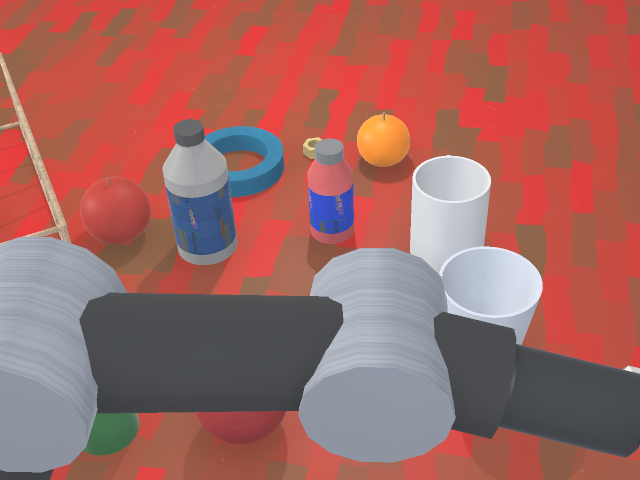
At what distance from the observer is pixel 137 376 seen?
431 mm

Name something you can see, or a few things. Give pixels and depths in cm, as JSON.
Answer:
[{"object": "bottle", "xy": [199, 197], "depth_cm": 89.5}, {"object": "mug", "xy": [448, 219], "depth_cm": 87.8}]

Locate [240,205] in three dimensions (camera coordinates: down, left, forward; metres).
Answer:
(-0.040, 0.093, 1.032)

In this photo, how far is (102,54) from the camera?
1.316 meters

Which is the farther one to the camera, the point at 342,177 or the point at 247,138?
the point at 247,138

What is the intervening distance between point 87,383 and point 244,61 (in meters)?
0.925

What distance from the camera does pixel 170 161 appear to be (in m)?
0.893

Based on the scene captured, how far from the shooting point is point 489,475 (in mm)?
744

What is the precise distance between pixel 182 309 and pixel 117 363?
0.043 metres

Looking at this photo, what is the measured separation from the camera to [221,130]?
1.108 m

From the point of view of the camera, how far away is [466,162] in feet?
3.013

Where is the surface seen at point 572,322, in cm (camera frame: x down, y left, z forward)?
(8.2, -25.0, 87.2)

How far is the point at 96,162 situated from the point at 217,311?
709 millimetres

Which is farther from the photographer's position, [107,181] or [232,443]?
[107,181]

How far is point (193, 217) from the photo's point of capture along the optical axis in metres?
0.912

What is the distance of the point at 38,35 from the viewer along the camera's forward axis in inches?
53.93

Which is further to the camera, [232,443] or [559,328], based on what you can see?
[559,328]

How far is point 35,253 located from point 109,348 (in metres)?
0.064
